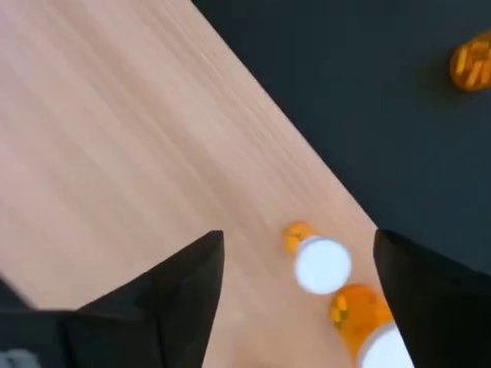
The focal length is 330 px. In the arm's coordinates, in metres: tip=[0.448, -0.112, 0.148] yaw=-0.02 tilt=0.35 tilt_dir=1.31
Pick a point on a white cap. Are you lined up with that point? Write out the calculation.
White cap: at (322, 262)
Spot straight below the gripper: (270, 211)
Gap right in the image ≈ 0.018 m
Gap up in the image ≈ -0.018 m
Image right, in the arm's axes = (cos(yaw), sin(yaw)) = (cos(-0.02), sin(-0.02)) = (1.000, -0.020)
Image up, in the arm's axes = (-sin(yaw), cos(yaw)) = (0.020, 1.000)
Move = gap right × image right + gap up × image up = 0.018 × (1.000, -0.020) + (-0.018) × (0.020, 1.000) = (0.018, -0.018) m
Target = tip + move = (0.448, -0.112) + (0.018, -0.018) = (0.466, -0.130) m
Length of the move = √(0.018² + (-0.018)²) = 0.025 m
Lined up (within 0.02 m)? 0.025 ≥ 0.02, so no
